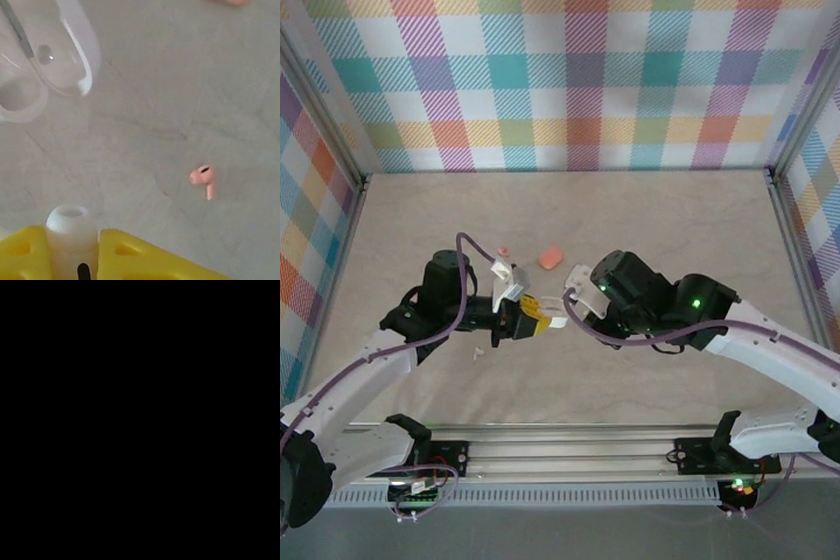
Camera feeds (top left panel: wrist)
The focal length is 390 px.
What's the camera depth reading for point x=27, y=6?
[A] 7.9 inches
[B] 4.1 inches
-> [B] 4.1 inches
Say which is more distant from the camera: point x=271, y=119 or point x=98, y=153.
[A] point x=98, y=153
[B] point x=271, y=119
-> [B] point x=271, y=119
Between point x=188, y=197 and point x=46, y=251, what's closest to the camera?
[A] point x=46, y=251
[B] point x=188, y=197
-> [A] point x=46, y=251
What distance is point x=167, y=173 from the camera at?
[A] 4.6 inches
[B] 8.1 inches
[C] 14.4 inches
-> [C] 14.4 inches
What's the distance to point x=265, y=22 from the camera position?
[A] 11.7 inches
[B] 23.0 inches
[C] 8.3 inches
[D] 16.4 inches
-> [D] 16.4 inches
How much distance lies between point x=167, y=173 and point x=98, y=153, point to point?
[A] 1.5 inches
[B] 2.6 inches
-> [B] 2.6 inches
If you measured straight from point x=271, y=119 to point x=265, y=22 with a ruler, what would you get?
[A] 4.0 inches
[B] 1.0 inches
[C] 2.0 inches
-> [A] 4.0 inches
